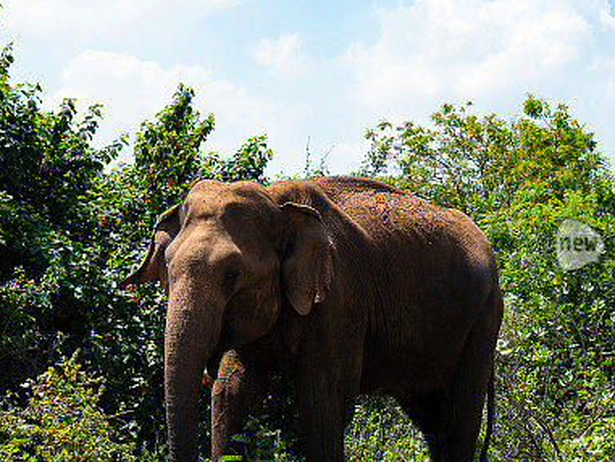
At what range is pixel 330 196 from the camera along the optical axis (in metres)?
9.80

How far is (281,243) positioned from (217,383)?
1207mm

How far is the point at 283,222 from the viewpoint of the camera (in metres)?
8.56

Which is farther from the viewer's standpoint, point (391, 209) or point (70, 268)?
point (70, 268)

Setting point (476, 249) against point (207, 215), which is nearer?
point (207, 215)

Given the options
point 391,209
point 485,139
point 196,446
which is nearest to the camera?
point 196,446

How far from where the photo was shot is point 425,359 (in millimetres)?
10081

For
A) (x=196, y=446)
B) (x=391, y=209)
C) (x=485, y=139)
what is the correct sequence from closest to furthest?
(x=196, y=446), (x=391, y=209), (x=485, y=139)

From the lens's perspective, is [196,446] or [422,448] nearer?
[196,446]

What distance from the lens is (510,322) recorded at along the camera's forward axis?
13.4 m

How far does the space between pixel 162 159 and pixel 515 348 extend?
19.1 ft

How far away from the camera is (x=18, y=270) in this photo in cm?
1336

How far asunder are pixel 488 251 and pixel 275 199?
265 cm

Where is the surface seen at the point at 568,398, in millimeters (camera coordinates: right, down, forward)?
(2811, 1799, 13213)

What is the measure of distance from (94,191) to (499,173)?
62.9 ft

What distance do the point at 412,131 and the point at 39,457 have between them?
2425 cm

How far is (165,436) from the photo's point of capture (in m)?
13.6

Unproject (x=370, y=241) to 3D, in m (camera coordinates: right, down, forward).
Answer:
(0.49, 0.08, 9.48)

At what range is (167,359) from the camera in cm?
762

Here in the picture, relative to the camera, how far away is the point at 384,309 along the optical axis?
9.52 metres

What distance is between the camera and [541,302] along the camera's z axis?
1387 cm

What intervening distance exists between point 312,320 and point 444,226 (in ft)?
6.99

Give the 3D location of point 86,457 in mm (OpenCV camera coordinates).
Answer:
(-1831, 1879, 10036)
